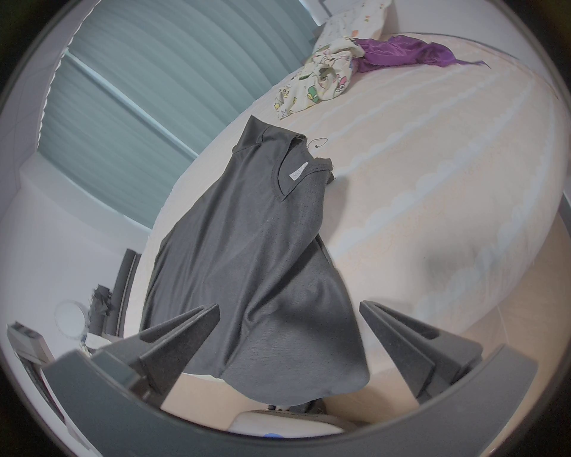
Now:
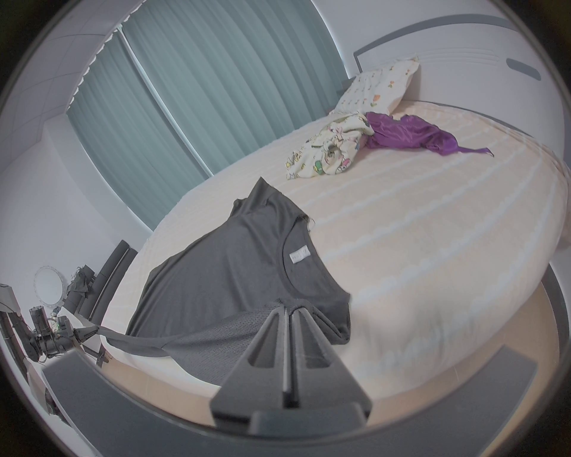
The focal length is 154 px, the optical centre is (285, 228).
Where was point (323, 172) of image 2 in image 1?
[319, 99]
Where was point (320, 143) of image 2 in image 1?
[308, 73]
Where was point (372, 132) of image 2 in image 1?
[362, 52]
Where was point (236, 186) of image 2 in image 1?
[224, 149]
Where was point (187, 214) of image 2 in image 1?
[181, 196]
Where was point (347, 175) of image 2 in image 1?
[348, 94]
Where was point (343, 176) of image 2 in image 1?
[344, 96]
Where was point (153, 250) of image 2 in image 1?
[156, 243]
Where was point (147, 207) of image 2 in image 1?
[143, 209]
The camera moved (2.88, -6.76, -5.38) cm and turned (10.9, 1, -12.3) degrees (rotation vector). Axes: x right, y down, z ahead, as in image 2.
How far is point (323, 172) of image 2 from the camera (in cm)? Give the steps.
Same point in image 1: (319, 99)
Lens distortion: too large to triangulate
Estimated depth ≈ 40.5 cm
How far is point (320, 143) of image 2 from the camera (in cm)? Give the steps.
Same point in image 1: (308, 73)
Lens distortion: too large to triangulate
Estimated depth ≈ 41.4 cm
